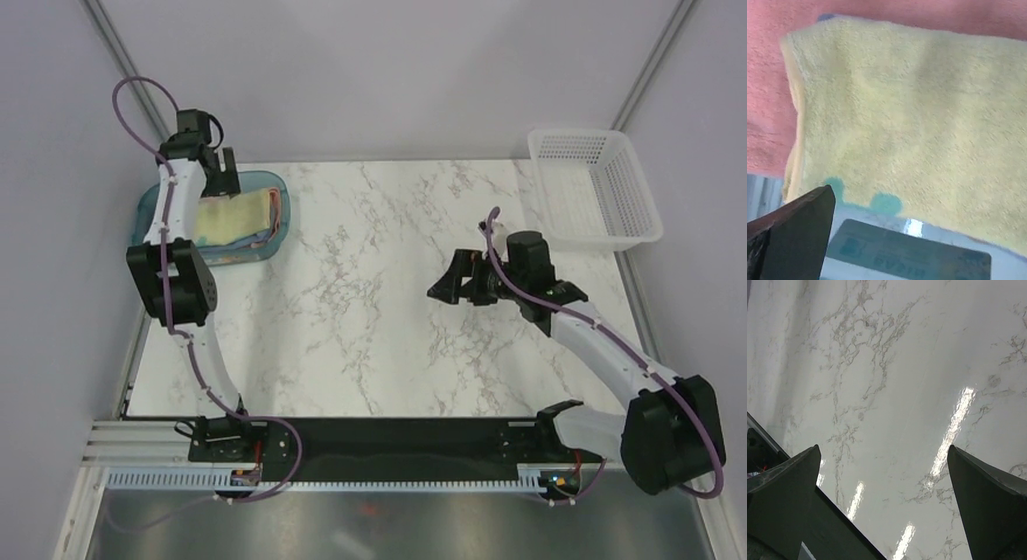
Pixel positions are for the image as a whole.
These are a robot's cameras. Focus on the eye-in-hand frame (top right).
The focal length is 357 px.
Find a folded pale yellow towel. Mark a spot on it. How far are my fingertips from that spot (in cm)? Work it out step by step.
Where the fingertips would meet: at (934, 192), depth ~ 14.9 cm
Folded pale yellow towel: at (996, 137), depth ~ 21.6 cm
Forward = object depth - fingertip depth = 21.6 - 14.9 = 6.7 cm
Right of the fingertips ~ 3.7 cm
Down from the fingertips ~ -2.5 cm
Straight-line distance = sqrt(forward**2 + right**2 + down**2) = sqrt(6.7**2 + 3.7**2 + (-2.5)**2) = 8.1 cm
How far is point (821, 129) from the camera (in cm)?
22.5
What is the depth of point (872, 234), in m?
0.286
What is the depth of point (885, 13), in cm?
24.8
